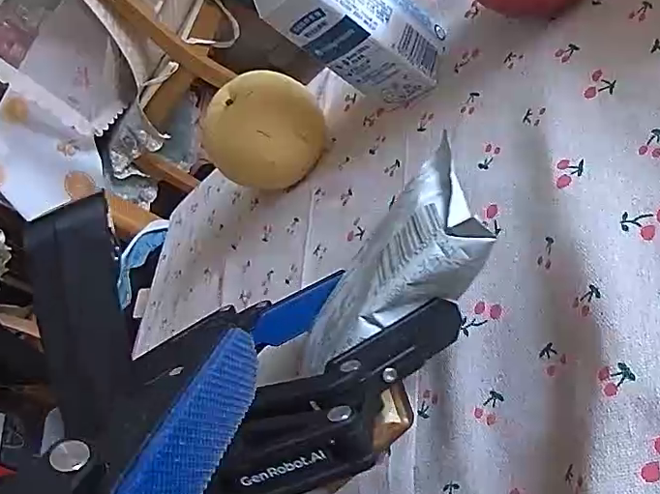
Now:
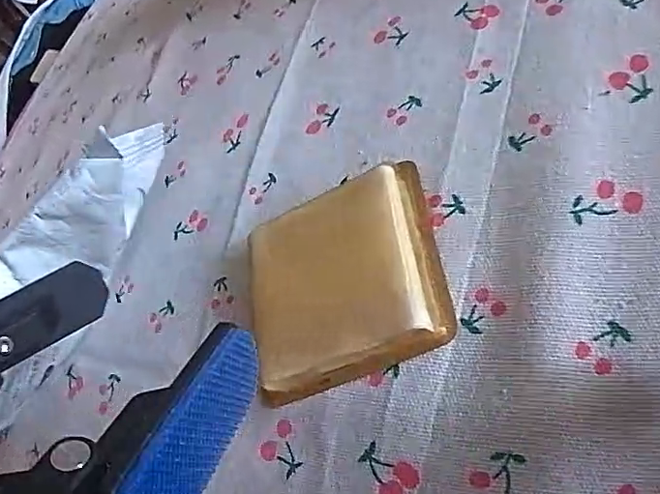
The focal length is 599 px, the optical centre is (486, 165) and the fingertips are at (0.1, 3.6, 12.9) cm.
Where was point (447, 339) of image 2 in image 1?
[410, 425]
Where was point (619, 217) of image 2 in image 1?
[489, 324]
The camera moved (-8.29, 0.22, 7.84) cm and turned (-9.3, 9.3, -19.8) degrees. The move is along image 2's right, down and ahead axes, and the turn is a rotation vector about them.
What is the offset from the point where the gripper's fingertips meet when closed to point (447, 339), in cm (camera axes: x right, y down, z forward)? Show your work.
In image 1: (410, 425)
Lens distortion: too large to triangulate
Depth: about 14.5 cm
Right of the camera: about -1.0 cm
Down from the camera: about 4.4 cm
Offset = (right, down, depth) - fingertips = (-1.0, 4.4, 14.5) - (0.1, 3.6, 12.9) = (-1.1, 0.8, 1.6) cm
Would closing now pinch that exact spot? maybe
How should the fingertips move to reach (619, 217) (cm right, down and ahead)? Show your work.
In image 1: (489, 324)
Lens distortion: small
With the camera's turn undone = (489, 324) rotated by (9.3, -9.3, 19.8) degrees = (357, 202)
Disparity in x = 357 - 619 = -262 px
Pixels from centre = 357 - 486 = -129 px
Depth = (focal length * move right - pixels from centre * move ahead) / disparity = (599 * (-8.29) - (-129) * 7.84) / (-262) = (-4965.71 - (-1011.36)) / (-262) = -3954.35 / (-262) = 15.1 cm
Right of the camera = (x - centre x) * depth / focal length = (619 - 486) * 15.1 / 599 = 3.4 cm
Down from the camera = (y - centre y) * depth / focal length = (217 - 165) * 15.1 / 599 = 1.3 cm
Offset = (right, down, depth) - fingertips = (3.4, 1.3, 15.1) - (0.1, 3.6, 12.9) = (3.3, -2.3, 2.2) cm
Would closing now pinch that exact spot? no
